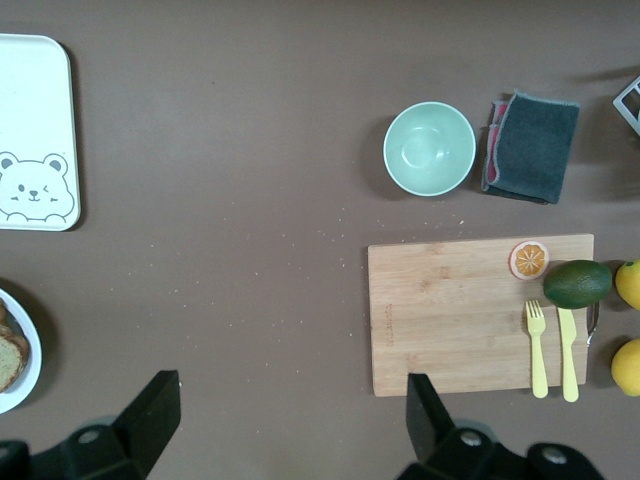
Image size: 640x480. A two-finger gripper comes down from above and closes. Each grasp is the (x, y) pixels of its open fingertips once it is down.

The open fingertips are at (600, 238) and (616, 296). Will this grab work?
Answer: No

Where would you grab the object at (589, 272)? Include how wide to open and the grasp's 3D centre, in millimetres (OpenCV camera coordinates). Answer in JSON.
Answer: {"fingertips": [[565, 311], [583, 254]], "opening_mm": 84, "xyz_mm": [353, 59, 537]}

